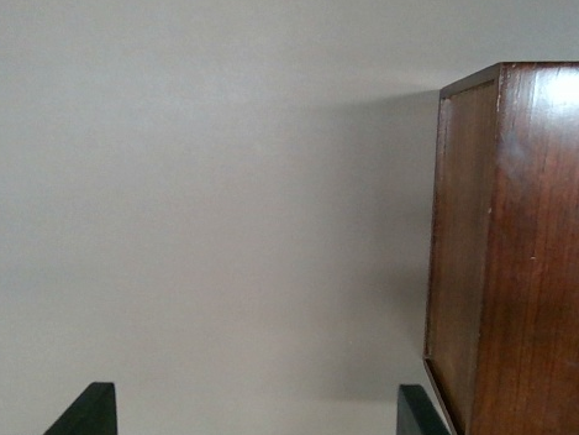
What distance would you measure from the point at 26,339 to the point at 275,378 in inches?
14.16

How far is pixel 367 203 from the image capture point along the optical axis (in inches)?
23.57

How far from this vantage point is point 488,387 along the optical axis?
1.322 feet

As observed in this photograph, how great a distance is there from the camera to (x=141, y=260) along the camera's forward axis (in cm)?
63.7

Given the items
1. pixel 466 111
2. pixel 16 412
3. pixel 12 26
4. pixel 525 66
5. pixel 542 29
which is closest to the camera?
pixel 525 66

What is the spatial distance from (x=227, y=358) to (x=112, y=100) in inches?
14.60

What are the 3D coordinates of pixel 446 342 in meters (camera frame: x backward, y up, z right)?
(-0.509, -0.134, 0.168)

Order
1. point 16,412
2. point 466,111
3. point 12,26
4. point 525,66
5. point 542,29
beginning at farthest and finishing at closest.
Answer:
point 16,412 → point 12,26 → point 542,29 → point 466,111 → point 525,66

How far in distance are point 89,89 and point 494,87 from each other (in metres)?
0.477

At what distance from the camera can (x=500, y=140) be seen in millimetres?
371

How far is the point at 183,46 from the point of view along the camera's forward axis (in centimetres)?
58.8

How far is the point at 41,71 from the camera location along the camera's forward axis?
0.607 m

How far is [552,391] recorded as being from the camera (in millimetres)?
397

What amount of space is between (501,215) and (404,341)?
0.965 ft

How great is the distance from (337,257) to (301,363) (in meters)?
0.155

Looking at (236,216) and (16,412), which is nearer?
(236,216)

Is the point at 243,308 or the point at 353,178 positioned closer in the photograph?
the point at 353,178

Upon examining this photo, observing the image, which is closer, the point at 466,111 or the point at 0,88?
the point at 466,111

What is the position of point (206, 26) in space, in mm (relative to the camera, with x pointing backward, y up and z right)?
(-582, 231, -100)

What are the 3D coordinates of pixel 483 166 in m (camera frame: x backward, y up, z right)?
(-0.400, 0.043, 0.162)

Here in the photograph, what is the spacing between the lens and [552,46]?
552 millimetres

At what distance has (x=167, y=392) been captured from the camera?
665 millimetres

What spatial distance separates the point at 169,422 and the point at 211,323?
165 millimetres
